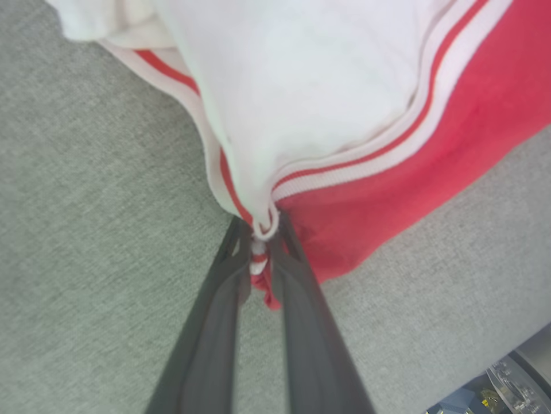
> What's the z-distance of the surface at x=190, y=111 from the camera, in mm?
About 88 millimeters.
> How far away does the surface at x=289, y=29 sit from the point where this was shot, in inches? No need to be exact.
About 3 inches.
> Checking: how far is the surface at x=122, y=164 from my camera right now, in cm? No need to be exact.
About 9 centimeters.
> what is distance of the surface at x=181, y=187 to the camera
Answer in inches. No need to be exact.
About 4 inches.
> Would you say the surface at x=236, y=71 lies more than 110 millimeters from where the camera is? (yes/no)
No.
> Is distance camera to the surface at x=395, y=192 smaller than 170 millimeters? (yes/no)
Yes.
